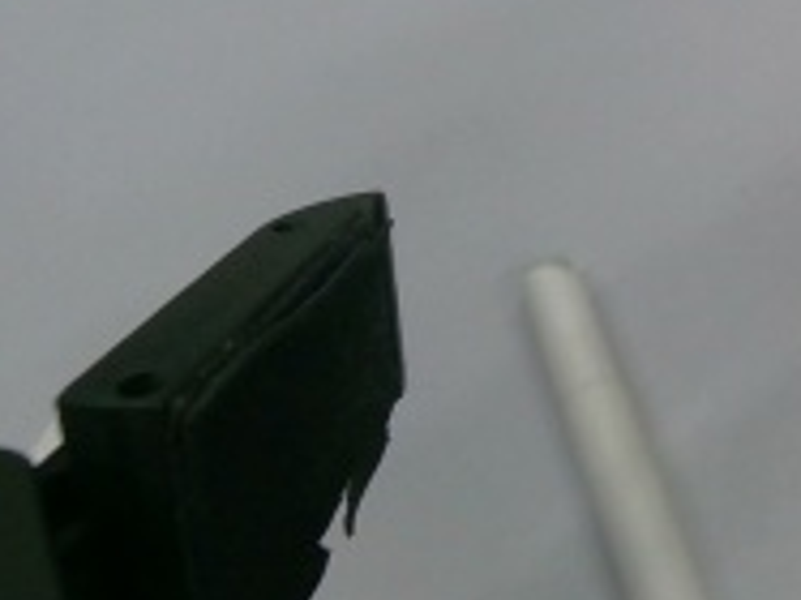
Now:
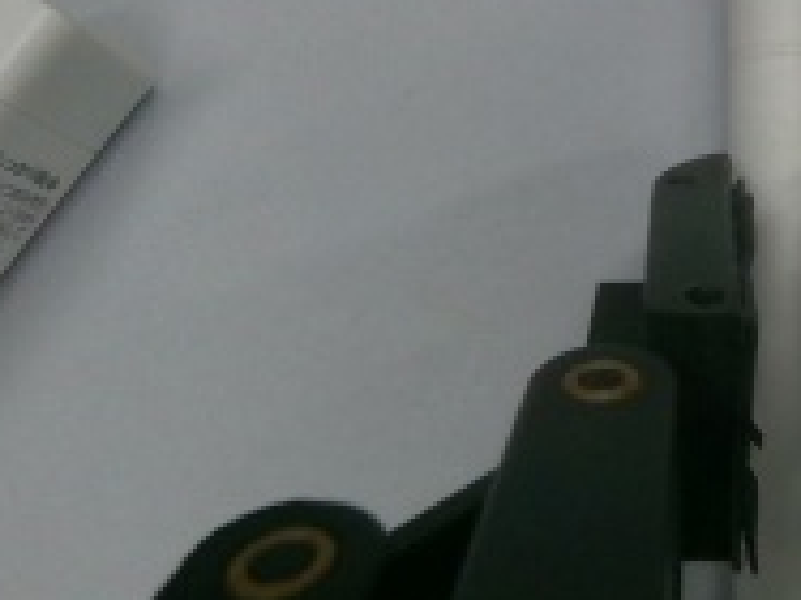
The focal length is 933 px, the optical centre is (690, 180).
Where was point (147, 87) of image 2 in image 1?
hidden
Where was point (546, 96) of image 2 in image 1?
[464, 424]
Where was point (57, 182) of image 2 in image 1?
hidden
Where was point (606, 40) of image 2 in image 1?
[500, 379]
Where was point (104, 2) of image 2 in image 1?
hidden
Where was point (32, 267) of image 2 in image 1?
out of view
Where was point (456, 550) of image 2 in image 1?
on the gripper
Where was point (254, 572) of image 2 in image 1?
on the gripper
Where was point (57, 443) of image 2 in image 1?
out of view
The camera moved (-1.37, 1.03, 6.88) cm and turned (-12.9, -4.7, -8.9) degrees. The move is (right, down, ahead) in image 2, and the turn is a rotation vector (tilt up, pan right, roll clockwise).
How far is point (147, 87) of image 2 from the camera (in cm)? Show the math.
Match in image 1: hidden, so can't triangulate
Depth ≈ 11.9 cm
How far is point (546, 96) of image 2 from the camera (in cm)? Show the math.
Match in image 1: (464, 424)
Lens distortion: small
Corrected for the turn = (464, 424) rotated by (12.9, 4.7, 8.9) degrees = (531, 177)
Disparity in y = 177 - 96 = 81 px
Pixels from centre = 177 - 180 = -3 px
Depth = (focal length · move down - pixels from centre · move ahead) / disparity = (933 · 1.03 - (-3) · 6.88) / 81 = (960.99 - (-20.64)) / 81 = 981.63 / 81 = 12.1 cm
